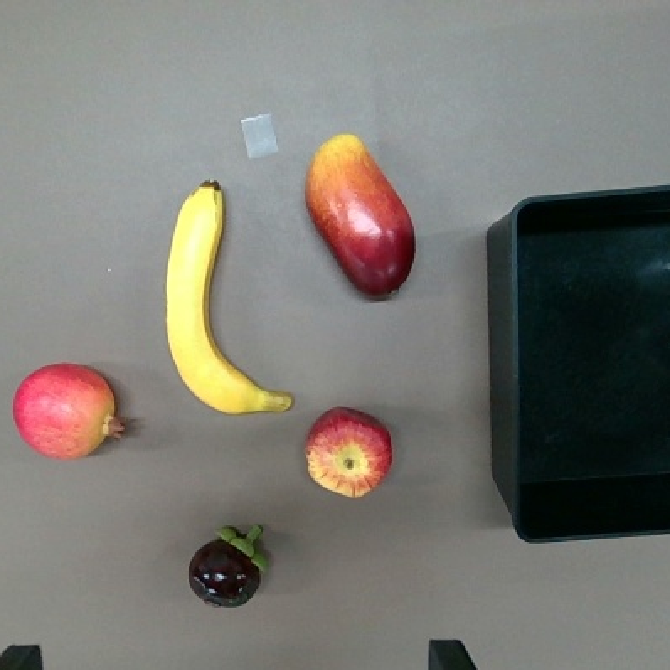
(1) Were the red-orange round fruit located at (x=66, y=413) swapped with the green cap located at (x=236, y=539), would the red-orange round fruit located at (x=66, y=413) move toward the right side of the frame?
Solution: yes
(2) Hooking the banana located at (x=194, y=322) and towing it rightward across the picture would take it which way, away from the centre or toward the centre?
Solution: toward the centre
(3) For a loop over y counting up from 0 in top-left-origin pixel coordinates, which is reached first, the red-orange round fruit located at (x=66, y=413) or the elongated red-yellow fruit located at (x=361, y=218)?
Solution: the elongated red-yellow fruit
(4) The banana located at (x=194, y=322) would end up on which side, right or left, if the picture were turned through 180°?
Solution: right
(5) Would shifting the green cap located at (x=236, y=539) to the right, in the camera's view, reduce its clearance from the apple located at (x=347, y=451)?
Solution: yes
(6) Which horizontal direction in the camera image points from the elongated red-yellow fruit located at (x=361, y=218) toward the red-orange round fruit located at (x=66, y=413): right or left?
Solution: left
